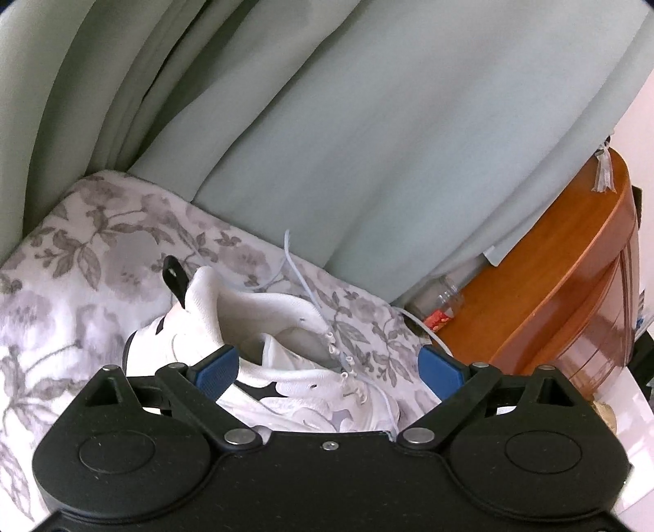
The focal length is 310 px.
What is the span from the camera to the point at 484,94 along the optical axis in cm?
32.2

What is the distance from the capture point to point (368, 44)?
0.268 m

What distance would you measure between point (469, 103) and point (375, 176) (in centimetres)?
17.1

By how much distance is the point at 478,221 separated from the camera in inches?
17.14

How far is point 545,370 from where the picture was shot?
0.266ft

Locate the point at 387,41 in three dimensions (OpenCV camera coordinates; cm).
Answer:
(6.2, -25.7, 26.4)

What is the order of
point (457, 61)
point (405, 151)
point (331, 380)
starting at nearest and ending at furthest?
point (331, 380)
point (457, 61)
point (405, 151)

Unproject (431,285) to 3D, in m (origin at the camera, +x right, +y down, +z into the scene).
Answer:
(0.185, 0.022, 0.548)

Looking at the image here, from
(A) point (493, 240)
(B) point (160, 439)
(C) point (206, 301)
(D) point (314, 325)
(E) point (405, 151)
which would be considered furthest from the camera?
(A) point (493, 240)

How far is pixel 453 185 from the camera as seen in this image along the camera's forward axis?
410 millimetres

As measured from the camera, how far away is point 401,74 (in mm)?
290

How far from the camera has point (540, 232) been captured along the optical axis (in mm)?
466

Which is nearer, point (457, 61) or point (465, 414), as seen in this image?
point (465, 414)

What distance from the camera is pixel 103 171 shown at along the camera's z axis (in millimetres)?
305

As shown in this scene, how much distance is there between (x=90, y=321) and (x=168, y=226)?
172 millimetres

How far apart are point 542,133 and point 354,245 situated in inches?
13.97

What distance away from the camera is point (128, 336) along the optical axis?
0.207 meters

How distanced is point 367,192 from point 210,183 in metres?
0.215

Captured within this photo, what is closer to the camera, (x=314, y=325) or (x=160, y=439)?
(x=160, y=439)

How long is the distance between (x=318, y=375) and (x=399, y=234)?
1.113 feet

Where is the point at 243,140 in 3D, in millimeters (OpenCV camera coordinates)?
(-110, -165, 346)

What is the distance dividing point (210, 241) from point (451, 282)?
434mm

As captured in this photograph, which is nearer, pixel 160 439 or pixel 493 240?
pixel 160 439
